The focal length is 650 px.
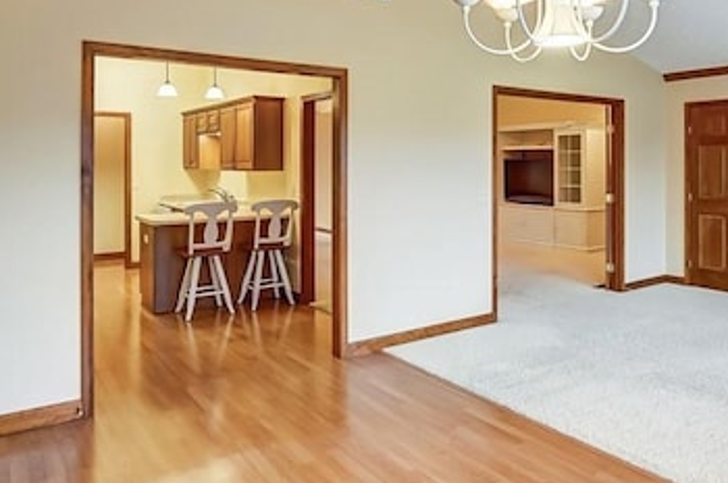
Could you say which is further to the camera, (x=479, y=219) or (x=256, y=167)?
(x=256, y=167)

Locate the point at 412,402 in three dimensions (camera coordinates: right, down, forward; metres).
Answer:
(0.30, 0.91, 3.87)

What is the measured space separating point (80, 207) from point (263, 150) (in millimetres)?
3381

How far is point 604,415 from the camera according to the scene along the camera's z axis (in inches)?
138

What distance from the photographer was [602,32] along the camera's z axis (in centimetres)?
599

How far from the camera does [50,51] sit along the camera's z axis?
363cm

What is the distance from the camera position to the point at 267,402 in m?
3.97

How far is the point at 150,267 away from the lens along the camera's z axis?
6.36 meters

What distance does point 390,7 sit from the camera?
4.68 m

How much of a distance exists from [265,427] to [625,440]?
1819 millimetres

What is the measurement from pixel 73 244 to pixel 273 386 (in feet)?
4.58

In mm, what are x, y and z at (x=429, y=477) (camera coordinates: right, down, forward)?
(305, 1019, 2982)

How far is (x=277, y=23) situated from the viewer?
13.9 ft

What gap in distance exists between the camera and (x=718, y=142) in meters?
6.46

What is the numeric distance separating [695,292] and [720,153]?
1.51 m

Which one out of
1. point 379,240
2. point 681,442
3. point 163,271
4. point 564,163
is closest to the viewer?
point 681,442

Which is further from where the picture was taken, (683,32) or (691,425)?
(683,32)

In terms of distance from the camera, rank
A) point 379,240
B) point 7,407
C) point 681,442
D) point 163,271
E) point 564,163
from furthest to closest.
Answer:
point 564,163, point 163,271, point 379,240, point 7,407, point 681,442

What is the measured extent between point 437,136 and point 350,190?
0.88 metres

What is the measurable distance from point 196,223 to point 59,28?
2701 millimetres

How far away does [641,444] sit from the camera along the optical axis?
10.2 ft

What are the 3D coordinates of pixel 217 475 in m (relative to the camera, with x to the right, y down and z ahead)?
(-0.61, 1.00, 3.11)
